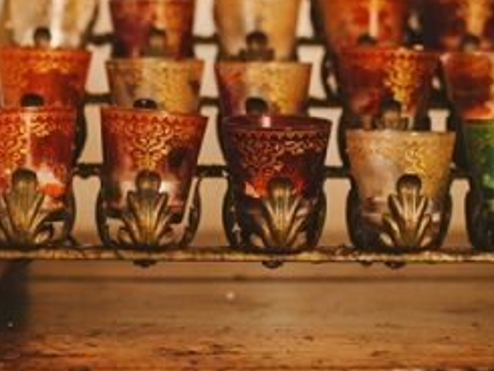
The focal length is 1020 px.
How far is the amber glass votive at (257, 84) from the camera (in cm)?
76.0
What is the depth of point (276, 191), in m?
0.666
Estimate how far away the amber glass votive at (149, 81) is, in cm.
74.2
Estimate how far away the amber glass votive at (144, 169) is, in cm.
67.3
